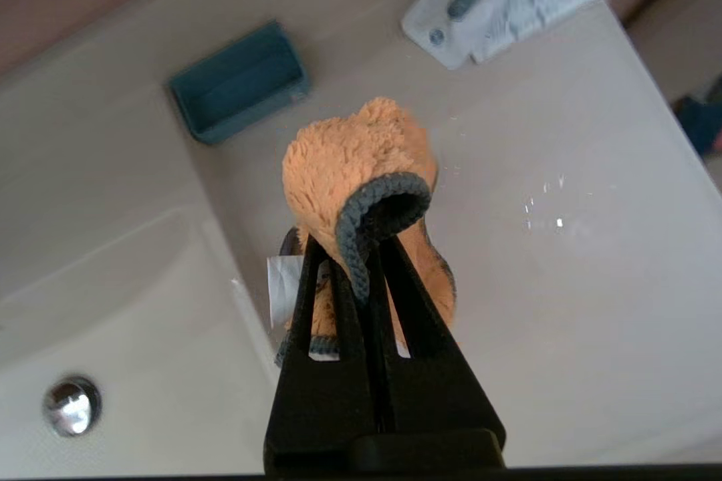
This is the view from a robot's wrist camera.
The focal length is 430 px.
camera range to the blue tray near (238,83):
0.406 m.
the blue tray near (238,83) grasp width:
0.069 m.
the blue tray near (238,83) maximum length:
0.124 m.
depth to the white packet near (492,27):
0.375 m.
